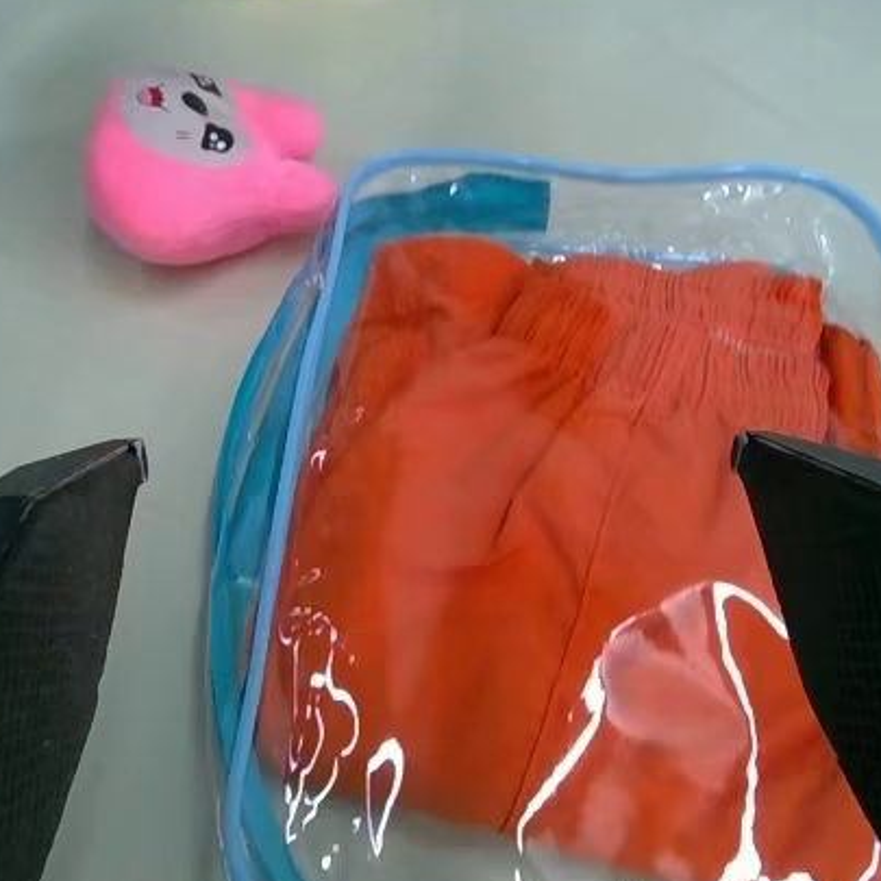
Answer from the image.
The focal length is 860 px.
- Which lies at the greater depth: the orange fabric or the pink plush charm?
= pink plush charm
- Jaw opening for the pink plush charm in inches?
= 3.1
